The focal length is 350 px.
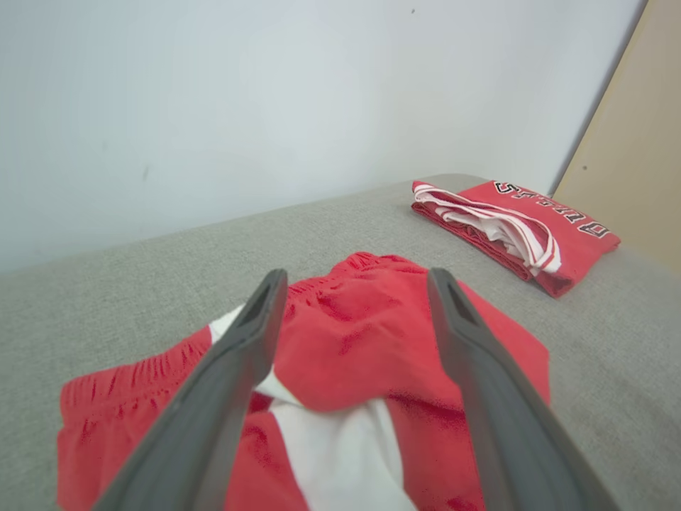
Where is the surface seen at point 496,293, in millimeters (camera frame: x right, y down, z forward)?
(132, 32, 282)

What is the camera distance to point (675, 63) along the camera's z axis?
0.773 metres

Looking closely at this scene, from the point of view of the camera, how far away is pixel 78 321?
0.210m

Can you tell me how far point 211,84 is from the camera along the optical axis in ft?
1.362

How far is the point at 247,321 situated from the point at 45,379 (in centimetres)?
16.2

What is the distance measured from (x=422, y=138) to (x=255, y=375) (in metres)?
0.664

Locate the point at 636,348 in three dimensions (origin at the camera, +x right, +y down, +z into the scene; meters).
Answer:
(0.238, 0.075, 0.255)

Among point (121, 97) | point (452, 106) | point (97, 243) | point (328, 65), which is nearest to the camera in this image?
point (121, 97)

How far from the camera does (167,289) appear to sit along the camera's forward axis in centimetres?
24.5

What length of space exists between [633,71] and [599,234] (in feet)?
2.658

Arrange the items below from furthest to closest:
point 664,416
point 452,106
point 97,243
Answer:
point 452,106
point 97,243
point 664,416

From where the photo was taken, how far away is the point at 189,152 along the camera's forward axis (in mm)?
438

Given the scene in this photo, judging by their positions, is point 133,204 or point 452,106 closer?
point 133,204

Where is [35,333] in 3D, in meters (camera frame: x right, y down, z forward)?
(-0.178, 0.046, 0.199)

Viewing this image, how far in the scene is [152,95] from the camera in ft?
1.264

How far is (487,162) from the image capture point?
830 mm

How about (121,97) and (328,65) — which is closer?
(121,97)

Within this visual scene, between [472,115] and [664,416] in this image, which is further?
[472,115]

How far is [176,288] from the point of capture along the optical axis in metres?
0.247

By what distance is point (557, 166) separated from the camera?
3.461 feet

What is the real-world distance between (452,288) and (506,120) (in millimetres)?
843

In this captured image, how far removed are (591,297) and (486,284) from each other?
105 mm

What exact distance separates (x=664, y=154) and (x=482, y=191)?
786 millimetres
